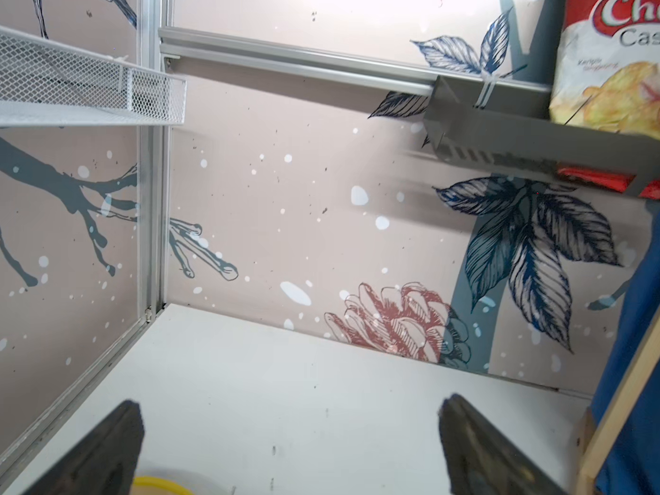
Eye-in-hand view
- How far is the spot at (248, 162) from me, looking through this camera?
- Roughly 52.5 centimeters
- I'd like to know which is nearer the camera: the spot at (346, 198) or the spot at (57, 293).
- The spot at (57, 293)
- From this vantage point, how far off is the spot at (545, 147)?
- Roughly 36.2 centimeters
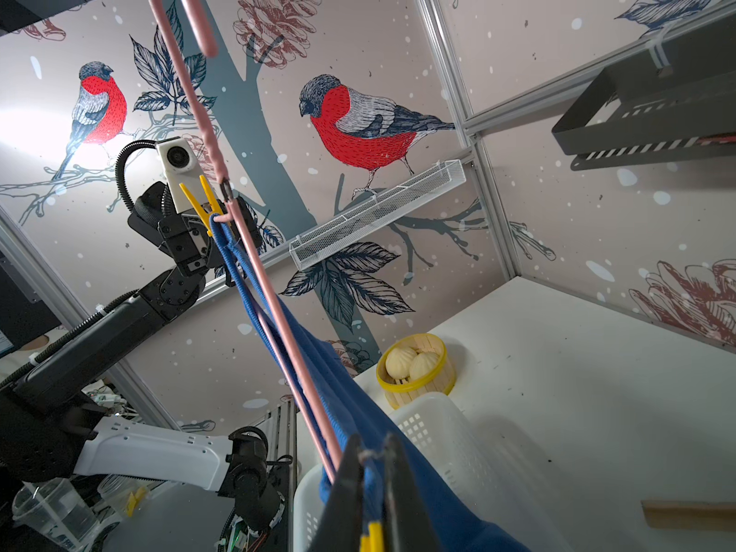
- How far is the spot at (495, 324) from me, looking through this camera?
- Roughly 75.0 centimeters
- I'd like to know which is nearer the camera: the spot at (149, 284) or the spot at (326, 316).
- The spot at (149, 284)
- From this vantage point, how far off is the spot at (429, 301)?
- Roughly 91.8 centimeters
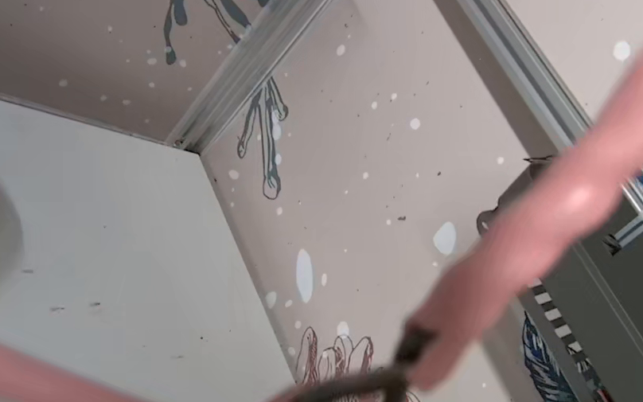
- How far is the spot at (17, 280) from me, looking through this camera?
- Roughly 49.4 centimeters
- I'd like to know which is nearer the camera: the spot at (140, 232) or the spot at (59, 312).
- The spot at (59, 312)
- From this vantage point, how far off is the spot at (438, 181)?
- Roughly 62.3 centimeters
